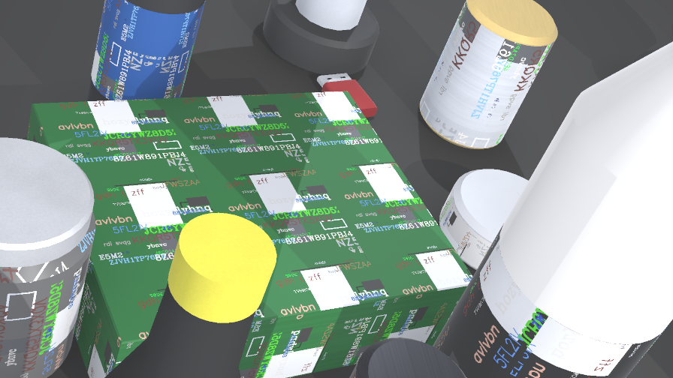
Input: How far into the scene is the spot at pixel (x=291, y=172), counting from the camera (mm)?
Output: Close to 603 mm.
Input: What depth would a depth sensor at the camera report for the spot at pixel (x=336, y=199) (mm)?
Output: I'd say 597 mm.
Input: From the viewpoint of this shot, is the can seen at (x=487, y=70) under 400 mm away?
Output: No.
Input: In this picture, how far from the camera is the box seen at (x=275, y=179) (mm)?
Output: Approximately 594 mm.
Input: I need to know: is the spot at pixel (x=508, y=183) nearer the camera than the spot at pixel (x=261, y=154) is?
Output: No.
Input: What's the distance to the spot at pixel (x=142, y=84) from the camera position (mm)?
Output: The depth is 623 mm.
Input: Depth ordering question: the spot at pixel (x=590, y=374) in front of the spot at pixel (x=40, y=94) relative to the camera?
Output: Yes.
